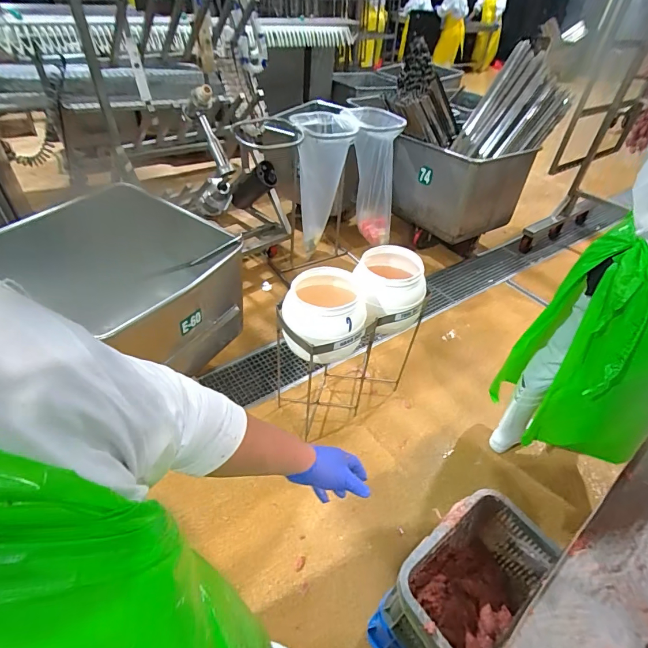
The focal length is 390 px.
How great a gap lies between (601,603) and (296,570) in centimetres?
87.4

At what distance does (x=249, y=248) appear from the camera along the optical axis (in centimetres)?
229.1

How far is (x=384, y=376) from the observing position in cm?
187.1

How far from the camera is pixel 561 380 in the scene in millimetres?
1266

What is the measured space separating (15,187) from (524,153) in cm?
299.2

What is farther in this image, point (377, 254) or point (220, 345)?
point (220, 345)

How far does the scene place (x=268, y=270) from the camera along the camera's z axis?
99.09 inches

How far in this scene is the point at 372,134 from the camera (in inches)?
81.07

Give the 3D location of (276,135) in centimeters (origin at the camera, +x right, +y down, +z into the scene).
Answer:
(-27.0, -107.3, 222.5)

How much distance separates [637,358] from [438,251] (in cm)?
174.0

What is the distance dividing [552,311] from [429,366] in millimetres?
811

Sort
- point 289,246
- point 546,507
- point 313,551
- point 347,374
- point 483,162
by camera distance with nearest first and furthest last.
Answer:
point 313,551 < point 546,507 < point 347,374 < point 483,162 < point 289,246

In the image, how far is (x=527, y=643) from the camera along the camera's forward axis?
63.7cm

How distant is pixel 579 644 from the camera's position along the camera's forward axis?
643mm

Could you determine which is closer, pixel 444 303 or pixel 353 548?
pixel 353 548

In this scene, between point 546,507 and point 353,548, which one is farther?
point 546,507

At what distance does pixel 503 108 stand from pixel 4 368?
2834 millimetres

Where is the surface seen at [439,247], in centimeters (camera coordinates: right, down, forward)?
(79.8, -53.4, 271.7)

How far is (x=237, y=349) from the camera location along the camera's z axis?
2.01 metres

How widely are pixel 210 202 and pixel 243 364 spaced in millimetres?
979

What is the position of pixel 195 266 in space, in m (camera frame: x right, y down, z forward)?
(-0.488, -0.217, 1.482)

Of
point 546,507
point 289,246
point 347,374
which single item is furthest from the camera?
point 289,246

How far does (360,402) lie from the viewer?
5.765ft
